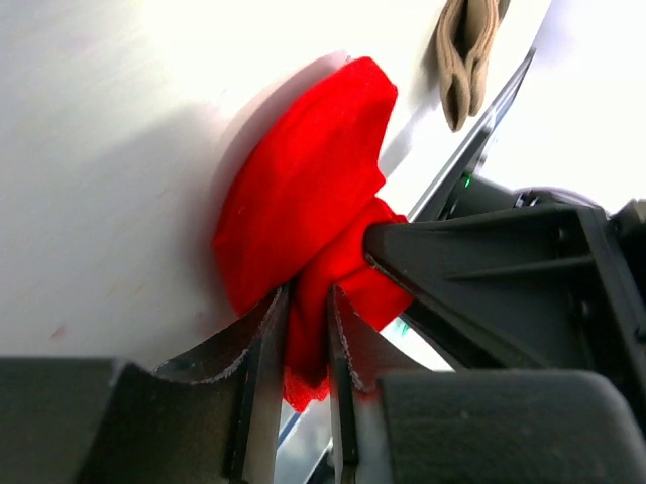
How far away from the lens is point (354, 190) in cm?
14.1

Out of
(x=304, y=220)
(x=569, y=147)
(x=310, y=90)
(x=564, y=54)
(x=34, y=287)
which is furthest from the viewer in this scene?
(x=569, y=147)

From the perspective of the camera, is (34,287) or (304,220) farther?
(304,220)

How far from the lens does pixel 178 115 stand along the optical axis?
7.3 centimetres

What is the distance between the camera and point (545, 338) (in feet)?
0.427

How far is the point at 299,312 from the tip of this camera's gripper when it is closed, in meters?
0.011

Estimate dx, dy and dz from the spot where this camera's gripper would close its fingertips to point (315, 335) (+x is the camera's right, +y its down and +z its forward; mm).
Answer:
(4, 14, -10)

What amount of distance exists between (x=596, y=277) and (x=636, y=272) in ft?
0.093

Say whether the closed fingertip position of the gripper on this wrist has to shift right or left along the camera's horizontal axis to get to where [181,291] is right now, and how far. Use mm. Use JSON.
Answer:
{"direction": "left", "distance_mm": 30}

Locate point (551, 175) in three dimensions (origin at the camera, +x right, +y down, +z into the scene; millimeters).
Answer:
(376, -112, 640)

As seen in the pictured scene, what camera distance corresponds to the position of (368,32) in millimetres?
120

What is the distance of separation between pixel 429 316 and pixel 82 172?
13.3 centimetres

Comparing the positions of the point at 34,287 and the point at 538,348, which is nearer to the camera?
the point at 34,287

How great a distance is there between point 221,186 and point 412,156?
168mm

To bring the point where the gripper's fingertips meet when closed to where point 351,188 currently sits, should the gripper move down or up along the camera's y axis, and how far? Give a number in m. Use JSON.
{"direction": "up", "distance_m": 0.037}

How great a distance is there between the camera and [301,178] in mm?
110

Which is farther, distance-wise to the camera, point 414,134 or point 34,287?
point 414,134

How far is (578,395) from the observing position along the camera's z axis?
32mm

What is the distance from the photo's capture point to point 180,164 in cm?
8.0

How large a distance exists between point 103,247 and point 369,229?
10.4 cm

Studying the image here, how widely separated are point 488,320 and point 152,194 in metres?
0.111

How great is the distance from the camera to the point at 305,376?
13.9 centimetres

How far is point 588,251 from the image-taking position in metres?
0.133

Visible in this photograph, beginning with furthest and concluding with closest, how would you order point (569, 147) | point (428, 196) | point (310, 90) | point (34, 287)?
1. point (569, 147)
2. point (428, 196)
3. point (310, 90)
4. point (34, 287)

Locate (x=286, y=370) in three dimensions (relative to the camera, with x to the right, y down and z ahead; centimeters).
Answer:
(-1.2, 4.4, 13.7)

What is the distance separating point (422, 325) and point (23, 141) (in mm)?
142

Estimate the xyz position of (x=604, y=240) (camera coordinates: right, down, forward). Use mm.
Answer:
(97, -1, 135)
